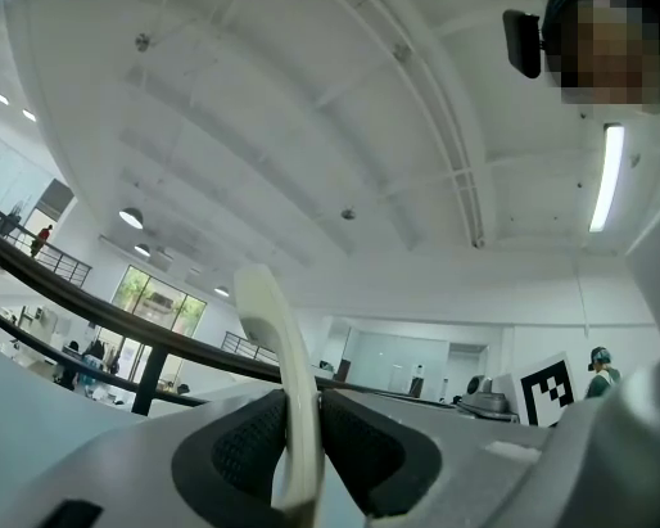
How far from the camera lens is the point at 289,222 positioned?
4.37 m

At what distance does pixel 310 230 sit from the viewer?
442.1 cm

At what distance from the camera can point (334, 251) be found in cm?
481.8

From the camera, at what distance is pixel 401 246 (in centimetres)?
405.2

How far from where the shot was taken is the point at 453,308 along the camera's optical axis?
281.5 cm

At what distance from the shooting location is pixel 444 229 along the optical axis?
323.8cm

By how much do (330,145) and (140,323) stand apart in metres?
2.91

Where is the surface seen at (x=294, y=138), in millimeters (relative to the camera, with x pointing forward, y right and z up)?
(2723, -490, 1939)

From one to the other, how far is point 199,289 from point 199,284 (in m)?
0.21

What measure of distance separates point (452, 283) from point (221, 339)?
742.8 centimetres

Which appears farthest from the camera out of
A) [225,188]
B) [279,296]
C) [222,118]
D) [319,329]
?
[319,329]

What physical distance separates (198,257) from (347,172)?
5.86 m

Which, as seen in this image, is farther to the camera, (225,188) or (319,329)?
(319,329)

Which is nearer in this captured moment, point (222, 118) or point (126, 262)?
point (222, 118)

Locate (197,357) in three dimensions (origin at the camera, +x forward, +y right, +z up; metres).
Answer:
(0.565, -0.491, -0.341)

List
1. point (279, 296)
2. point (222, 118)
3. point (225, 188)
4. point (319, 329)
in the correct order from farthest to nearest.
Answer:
point (319, 329) → point (225, 188) → point (222, 118) → point (279, 296)

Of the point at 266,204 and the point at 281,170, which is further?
the point at 266,204

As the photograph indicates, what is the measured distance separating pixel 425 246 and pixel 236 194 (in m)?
4.08

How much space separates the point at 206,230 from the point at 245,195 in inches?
83.31

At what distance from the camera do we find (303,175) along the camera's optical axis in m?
3.30

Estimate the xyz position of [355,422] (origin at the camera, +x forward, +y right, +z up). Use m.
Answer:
(0.068, 0.013, -0.067)

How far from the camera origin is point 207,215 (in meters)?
4.48

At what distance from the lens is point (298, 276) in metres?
5.69
